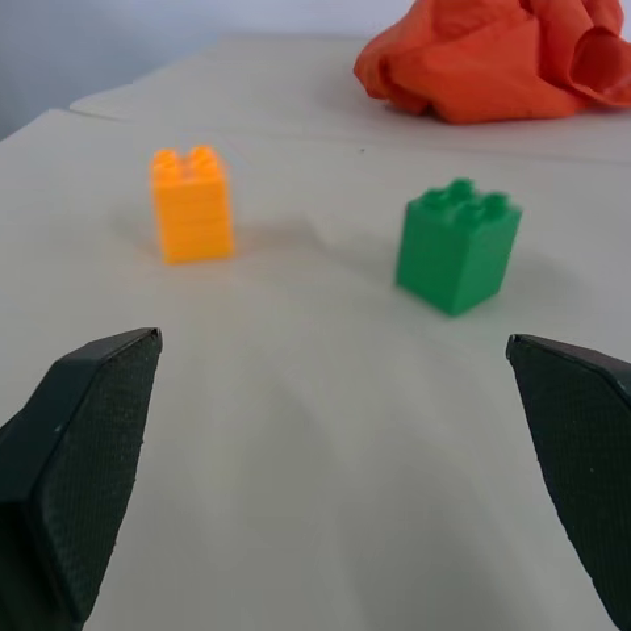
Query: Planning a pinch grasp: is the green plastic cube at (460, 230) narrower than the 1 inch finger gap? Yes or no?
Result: no
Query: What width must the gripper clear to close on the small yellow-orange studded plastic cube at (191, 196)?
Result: 1.2 inches
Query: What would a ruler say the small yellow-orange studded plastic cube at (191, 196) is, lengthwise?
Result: 1.8 inches
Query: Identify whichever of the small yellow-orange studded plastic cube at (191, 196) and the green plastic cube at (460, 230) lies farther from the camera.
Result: the small yellow-orange studded plastic cube
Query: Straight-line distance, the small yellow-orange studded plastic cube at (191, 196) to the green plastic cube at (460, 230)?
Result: 4.3 inches
